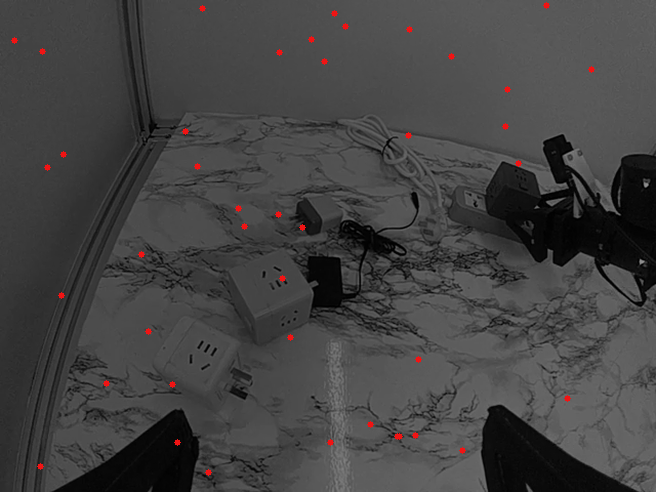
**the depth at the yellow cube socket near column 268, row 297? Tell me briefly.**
Around 29.3 centimeters.

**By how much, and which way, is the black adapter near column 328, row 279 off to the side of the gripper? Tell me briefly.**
Something like 0.8 centimeters to the left.

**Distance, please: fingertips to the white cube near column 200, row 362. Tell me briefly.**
Approximately 19.0 centimeters.

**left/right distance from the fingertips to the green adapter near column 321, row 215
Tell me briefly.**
1.8 centimeters to the left.

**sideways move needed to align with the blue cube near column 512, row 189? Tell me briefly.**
Estimate: 23.6 centimeters to the right.

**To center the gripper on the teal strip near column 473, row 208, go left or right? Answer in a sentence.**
For the teal strip near column 473, row 208, it's right.

